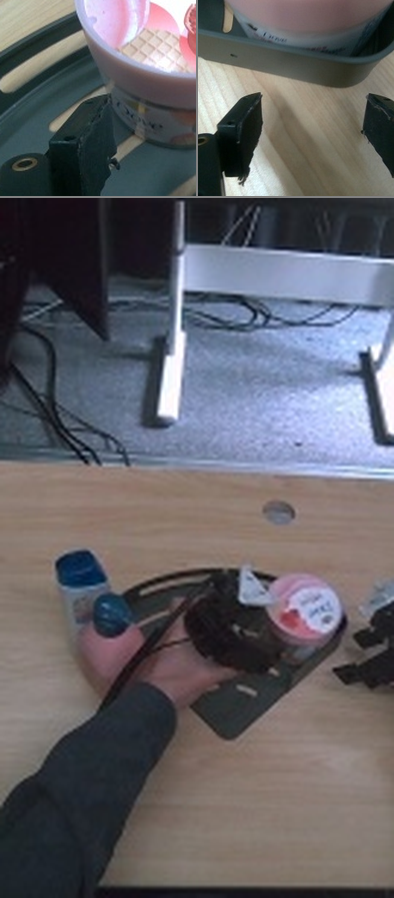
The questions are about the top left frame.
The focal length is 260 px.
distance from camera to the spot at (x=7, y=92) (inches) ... 6.5
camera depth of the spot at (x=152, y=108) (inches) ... 4.2
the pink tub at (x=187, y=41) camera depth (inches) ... 3.5
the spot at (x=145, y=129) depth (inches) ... 5.2
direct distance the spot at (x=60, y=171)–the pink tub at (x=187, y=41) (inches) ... 2.4
